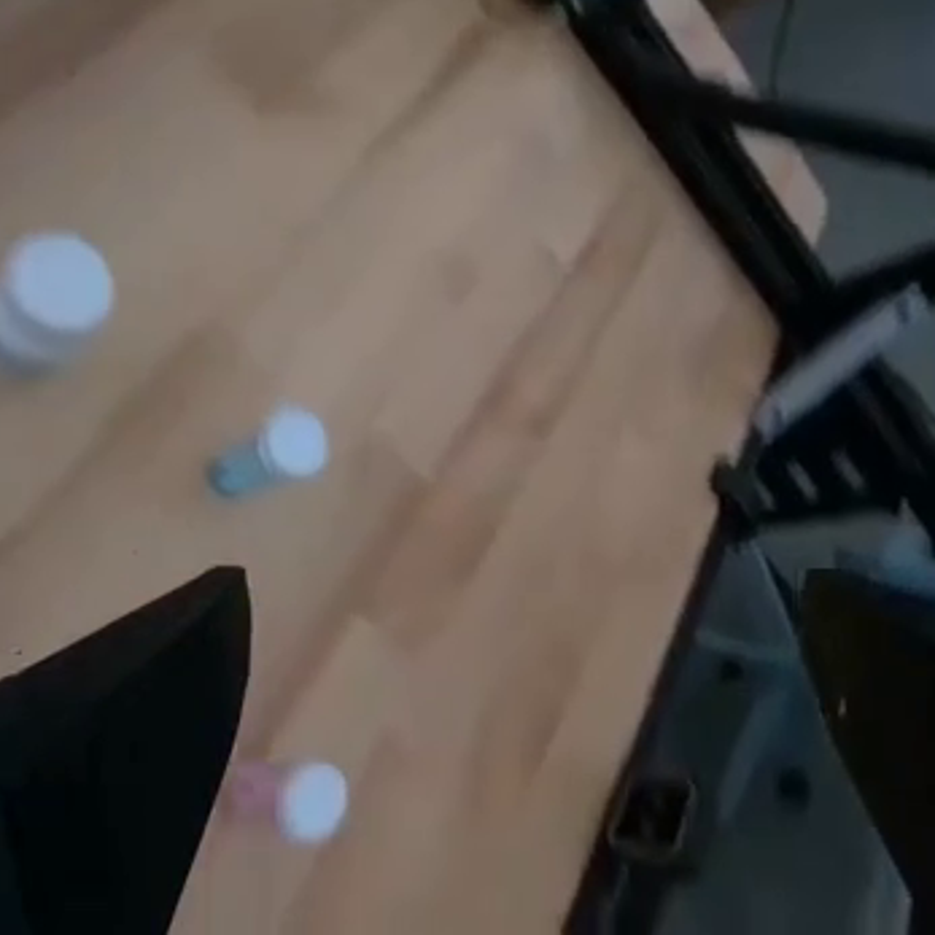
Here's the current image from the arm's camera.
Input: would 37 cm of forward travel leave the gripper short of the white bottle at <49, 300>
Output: no
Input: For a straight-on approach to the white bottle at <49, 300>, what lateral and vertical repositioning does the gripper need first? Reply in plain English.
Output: Shift it 14.4 cm left and 0.7 cm up.
